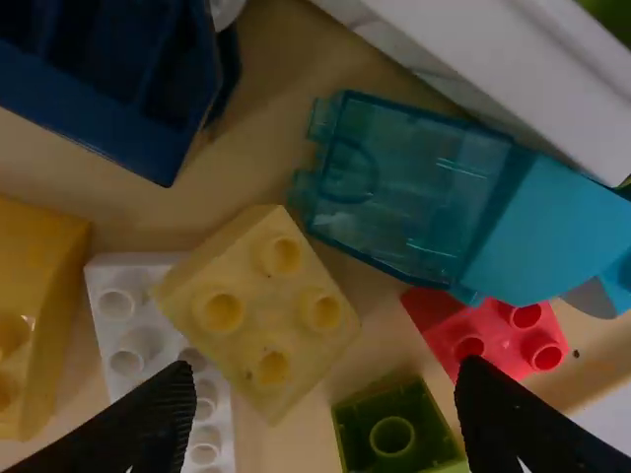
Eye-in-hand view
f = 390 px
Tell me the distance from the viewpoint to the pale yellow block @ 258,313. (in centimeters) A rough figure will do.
9 centimeters
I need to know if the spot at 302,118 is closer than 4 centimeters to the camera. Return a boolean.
False
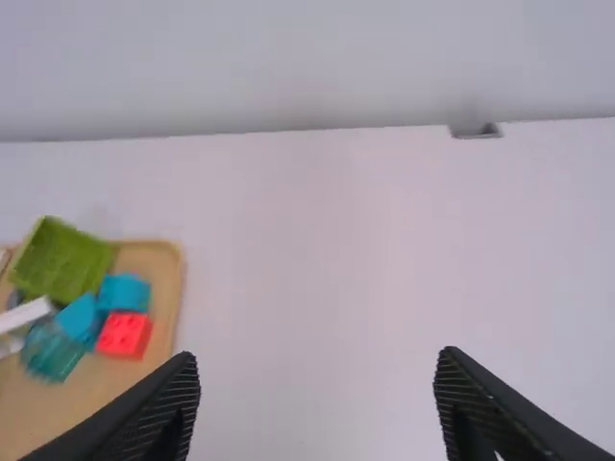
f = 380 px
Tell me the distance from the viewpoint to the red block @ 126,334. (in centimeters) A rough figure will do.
29 centimeters
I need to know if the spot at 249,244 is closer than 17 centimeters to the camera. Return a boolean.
False
